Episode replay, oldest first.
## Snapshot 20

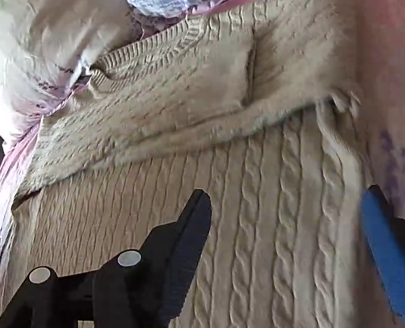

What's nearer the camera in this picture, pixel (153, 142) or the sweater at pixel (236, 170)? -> sweater at pixel (236, 170)
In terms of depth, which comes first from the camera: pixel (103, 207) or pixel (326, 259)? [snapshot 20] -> pixel (326, 259)
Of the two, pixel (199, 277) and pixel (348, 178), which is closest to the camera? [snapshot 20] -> pixel (348, 178)
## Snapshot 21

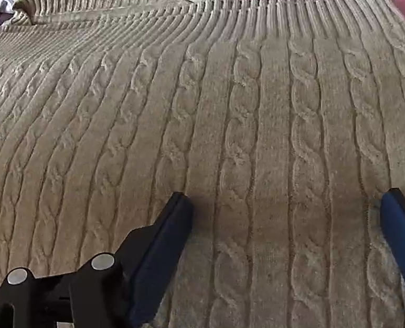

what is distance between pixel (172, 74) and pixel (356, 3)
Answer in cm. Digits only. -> 12.0
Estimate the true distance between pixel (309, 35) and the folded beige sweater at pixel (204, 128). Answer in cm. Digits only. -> 7.9
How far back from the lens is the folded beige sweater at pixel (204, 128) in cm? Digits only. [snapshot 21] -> 13.8
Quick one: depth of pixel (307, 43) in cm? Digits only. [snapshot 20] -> 20.1
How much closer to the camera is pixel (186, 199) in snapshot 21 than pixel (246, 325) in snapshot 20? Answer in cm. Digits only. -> 3.8
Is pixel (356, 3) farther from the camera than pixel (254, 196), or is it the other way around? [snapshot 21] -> pixel (356, 3)
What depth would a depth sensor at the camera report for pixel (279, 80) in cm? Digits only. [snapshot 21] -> 14.2
